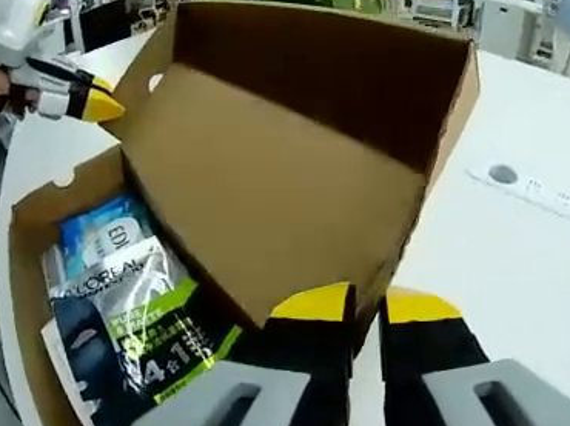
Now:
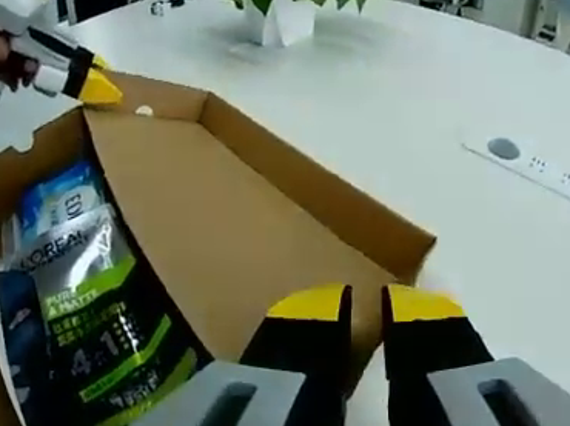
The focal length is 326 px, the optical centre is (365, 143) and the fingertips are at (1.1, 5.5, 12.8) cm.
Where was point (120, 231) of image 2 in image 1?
[176, 258]
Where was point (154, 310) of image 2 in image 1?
[222, 322]
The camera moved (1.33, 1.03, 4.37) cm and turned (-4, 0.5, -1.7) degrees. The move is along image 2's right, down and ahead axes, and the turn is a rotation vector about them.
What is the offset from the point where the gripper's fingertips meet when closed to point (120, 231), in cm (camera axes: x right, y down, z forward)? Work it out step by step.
In image 1: (176, 258)
Lens distortion: too large to triangulate
Estimated depth ~ 16.0 cm
Right of the camera ~ -15.7 cm
Down from the camera ~ 5.7 cm
From the fingertips = (right, down, depth) - fingertips = (-15.7, 5.7, 16.0) - (1.1, 5.5, 12.8) = (-16.8, 0.2, 3.2) cm
Between the fingers? no
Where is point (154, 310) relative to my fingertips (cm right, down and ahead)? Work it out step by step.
In image 1: (222, 322)
Lens distortion: too large to triangulate
Estimated depth ~ 11.7 cm
Right of the camera ~ -10.2 cm
Down from the camera ~ 8.0 cm
From the fingertips = (right, down, depth) - fingertips = (-10.2, 8.0, 11.7) - (1.1, 5.5, 12.8) = (-11.3, 2.5, -1.1) cm
Between the fingers? no
